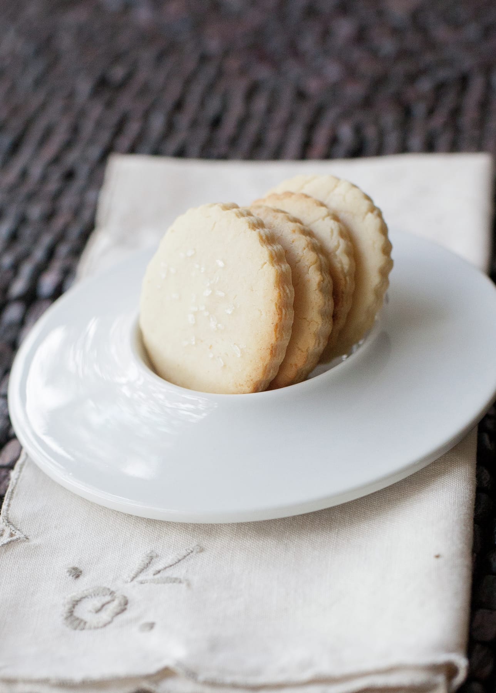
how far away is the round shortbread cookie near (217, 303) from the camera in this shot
33.2 cm
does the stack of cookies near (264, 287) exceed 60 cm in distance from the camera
No
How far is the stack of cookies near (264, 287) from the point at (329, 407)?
3.9 cm
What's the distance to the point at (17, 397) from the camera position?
34.6 cm
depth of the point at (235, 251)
32.9 cm
